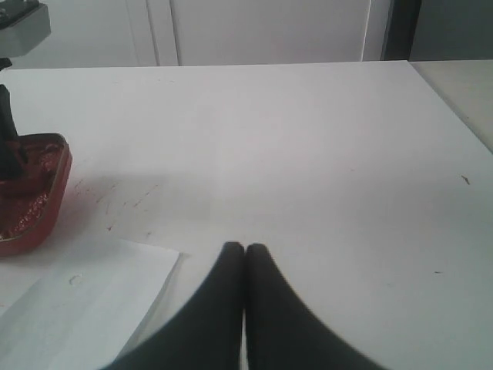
Query: Give the along-axis distance from the fingertip plane to the paper at 85,300.
a: 22 cm
b: 16 cm
Result: b
Query: Quick one: is the ink tin at 27,193 leftward of the tool tip?
a: Yes
b: No
Result: a
Query: sideways offset the paper at 85,300 vs gripper
a: left by 13 cm
b: right by 13 cm
Result: a
Query: Robot self-check: advance 10 cm in gripper direction; still short of the ink tin at 27,193?
a: No
b: Yes
Result: b
